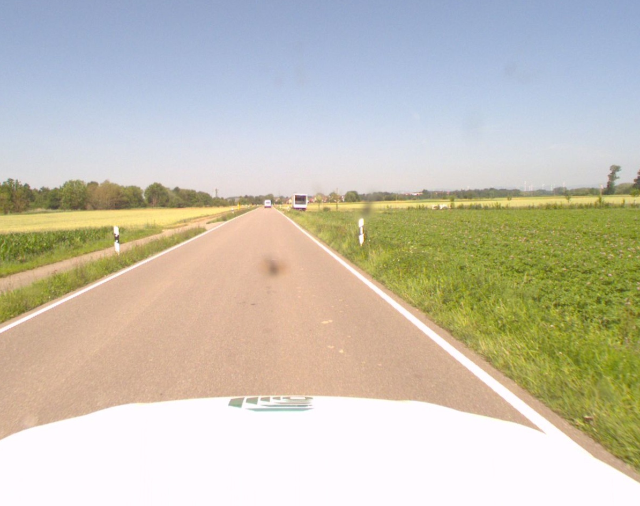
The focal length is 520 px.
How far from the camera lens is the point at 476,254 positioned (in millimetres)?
15876

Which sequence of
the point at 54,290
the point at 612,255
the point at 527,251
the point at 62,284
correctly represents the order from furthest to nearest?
the point at 527,251 > the point at 612,255 > the point at 62,284 > the point at 54,290

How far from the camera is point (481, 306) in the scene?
6.47 meters

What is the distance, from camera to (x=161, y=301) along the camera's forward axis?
825 cm

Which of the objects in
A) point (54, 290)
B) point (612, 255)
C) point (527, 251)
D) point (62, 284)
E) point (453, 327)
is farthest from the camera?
point (527, 251)

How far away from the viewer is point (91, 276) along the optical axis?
11.3m

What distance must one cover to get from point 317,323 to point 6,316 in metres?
4.66

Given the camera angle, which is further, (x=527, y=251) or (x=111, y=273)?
(x=527, y=251)

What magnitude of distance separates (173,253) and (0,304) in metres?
9.29

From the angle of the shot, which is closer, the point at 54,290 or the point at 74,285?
the point at 54,290

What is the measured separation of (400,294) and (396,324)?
187cm

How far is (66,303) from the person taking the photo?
335 inches

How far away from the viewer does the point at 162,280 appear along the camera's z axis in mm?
10585

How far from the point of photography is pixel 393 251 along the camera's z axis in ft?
37.7

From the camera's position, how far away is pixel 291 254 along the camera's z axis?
1550 centimetres

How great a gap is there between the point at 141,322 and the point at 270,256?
815 centimetres

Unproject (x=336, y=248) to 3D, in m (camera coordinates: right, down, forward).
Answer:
(0.42, -0.19, 16.75)

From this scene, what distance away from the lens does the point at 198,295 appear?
28.6 ft

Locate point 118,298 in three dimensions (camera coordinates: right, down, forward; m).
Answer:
(-3.53, 0.77, 8.79)

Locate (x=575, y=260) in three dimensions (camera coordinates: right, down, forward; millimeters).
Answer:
(6156, 117, 13617)

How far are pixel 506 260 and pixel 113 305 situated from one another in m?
9.51

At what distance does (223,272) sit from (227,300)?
140 inches
